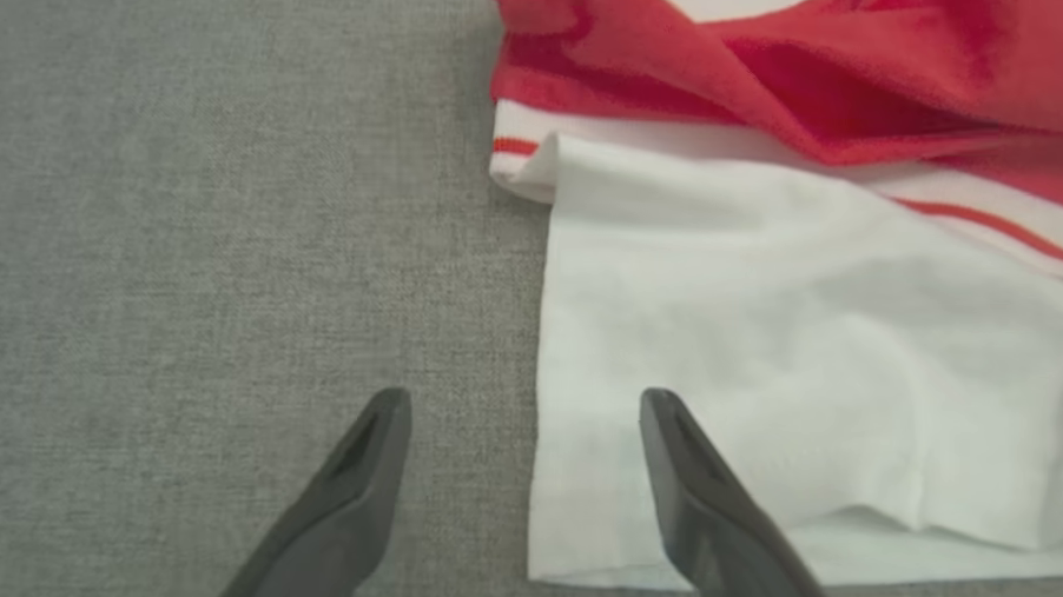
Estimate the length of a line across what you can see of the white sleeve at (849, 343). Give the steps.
Physical size ≈ 8.0 cm
Opposite edges: (839, 585), (857, 186)
Size in the image = √((857 − 839)² + (585 − 186)²) = 399 px
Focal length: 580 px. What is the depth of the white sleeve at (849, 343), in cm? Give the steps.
Distance from the camera = focal length × physical size ÷ size in the image = 580 × 8.0 ÷ 399 = 11.6 cm
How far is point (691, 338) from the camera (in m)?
0.118
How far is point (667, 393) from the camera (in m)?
0.100
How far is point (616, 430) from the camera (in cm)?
11.7
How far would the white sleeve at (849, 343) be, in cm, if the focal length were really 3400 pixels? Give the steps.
Distance from the camera = focal length × physical size ÷ size in the image = 3400 × 8.0 ÷ 399 = 68.2 cm
